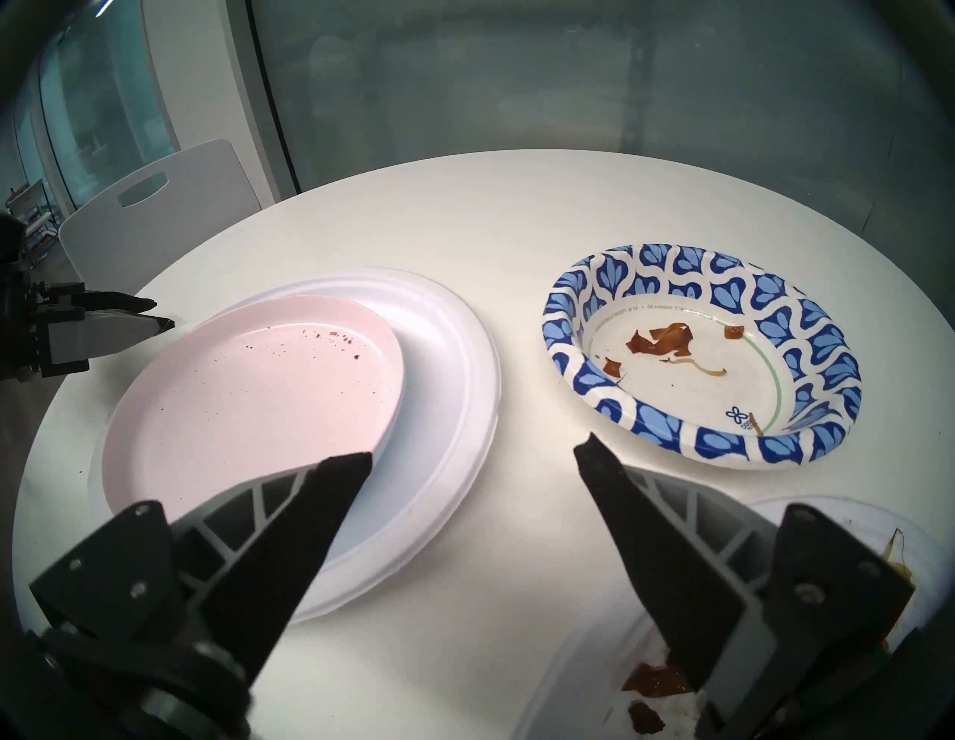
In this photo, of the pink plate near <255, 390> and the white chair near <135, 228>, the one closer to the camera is the pink plate.
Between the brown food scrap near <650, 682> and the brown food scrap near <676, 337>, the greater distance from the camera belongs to the brown food scrap near <676, 337>.
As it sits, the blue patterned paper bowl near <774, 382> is 0.046 m tall.
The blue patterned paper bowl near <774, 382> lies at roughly 0.204 m from the camera.
